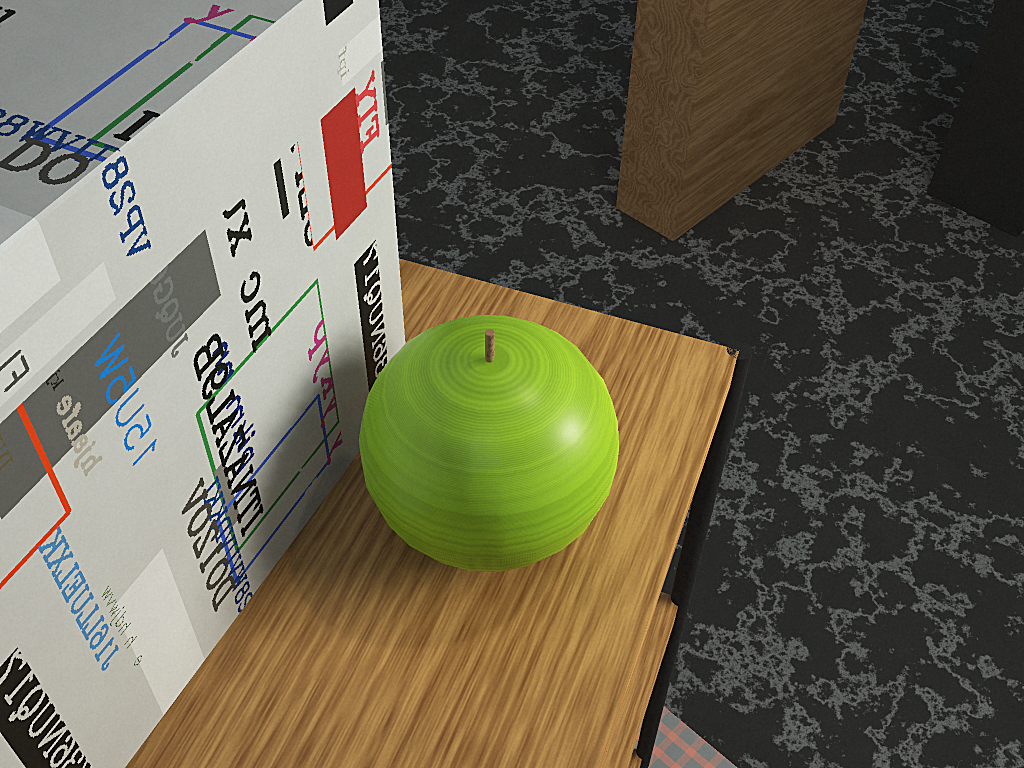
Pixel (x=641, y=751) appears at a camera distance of 0.635 meters.
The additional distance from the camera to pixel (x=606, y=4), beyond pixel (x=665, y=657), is 2.146 meters.
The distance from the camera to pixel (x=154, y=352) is 0.241 meters.
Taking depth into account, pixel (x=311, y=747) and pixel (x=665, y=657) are 0.293 meters apart.
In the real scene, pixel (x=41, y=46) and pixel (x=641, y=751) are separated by 0.520 meters, point to point.
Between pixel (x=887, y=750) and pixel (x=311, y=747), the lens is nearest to pixel (x=311, y=747).
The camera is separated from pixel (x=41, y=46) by 0.235 meters.
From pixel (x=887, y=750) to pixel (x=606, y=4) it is 1.913 meters.
